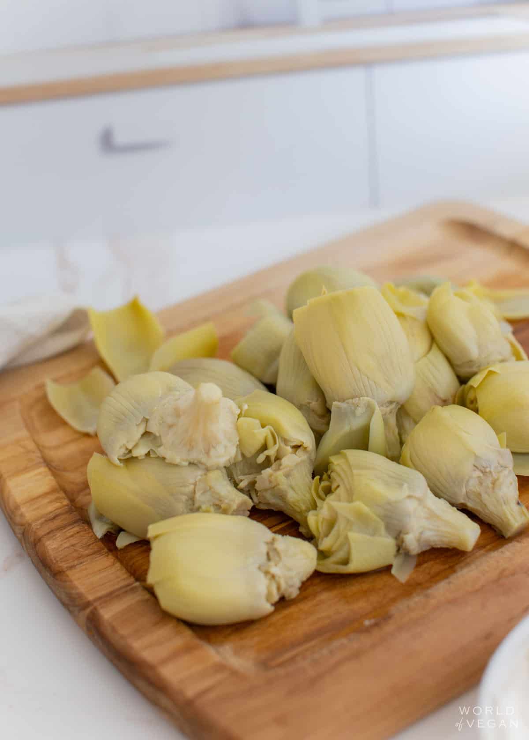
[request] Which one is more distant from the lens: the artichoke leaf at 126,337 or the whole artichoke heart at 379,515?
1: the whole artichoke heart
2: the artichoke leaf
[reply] 2: the artichoke leaf
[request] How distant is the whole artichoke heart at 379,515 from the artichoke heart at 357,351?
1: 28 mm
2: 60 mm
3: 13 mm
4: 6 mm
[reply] 2: 60 mm
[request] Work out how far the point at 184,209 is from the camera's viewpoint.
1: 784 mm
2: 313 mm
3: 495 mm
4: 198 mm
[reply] 1: 784 mm
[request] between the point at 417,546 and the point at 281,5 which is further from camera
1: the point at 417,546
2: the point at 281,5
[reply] 2: the point at 281,5
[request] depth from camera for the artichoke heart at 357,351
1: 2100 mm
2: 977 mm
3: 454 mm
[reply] 3: 454 mm
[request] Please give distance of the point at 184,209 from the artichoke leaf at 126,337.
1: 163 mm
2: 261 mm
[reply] 2: 261 mm
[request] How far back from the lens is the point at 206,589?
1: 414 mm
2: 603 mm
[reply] 1: 414 mm
